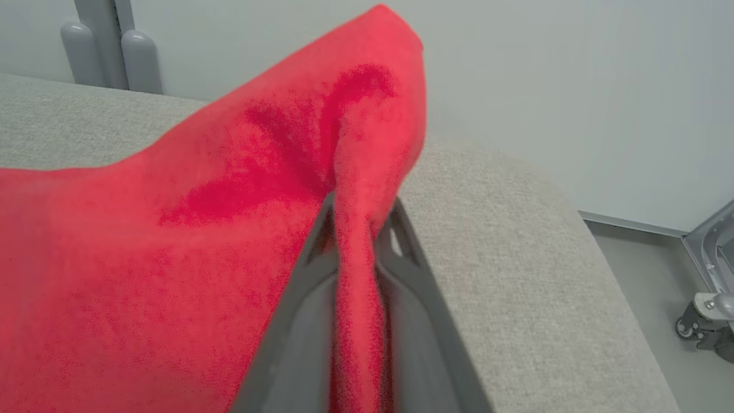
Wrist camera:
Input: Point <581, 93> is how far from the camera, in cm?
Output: 56.0 cm or so.
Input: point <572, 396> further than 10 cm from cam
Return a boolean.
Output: true
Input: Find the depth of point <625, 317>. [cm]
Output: 24.4 cm from the camera.
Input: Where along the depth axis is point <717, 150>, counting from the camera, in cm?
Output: I'd say 65.2 cm.
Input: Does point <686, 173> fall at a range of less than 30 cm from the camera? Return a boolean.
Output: false
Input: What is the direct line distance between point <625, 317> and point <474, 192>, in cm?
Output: Roughly 11.4 cm in a straight line.
